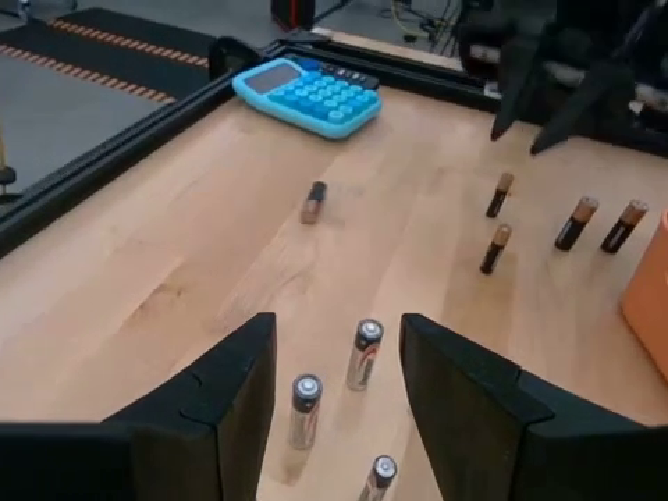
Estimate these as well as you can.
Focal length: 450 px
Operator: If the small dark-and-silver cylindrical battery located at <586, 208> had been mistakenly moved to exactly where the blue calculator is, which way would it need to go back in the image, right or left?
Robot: right
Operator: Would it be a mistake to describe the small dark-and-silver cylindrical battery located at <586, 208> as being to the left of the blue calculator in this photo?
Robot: yes
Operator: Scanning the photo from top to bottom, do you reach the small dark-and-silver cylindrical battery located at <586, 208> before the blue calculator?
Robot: no
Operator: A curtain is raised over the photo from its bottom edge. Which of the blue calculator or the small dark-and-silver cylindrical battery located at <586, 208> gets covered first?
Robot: the small dark-and-silver cylindrical battery
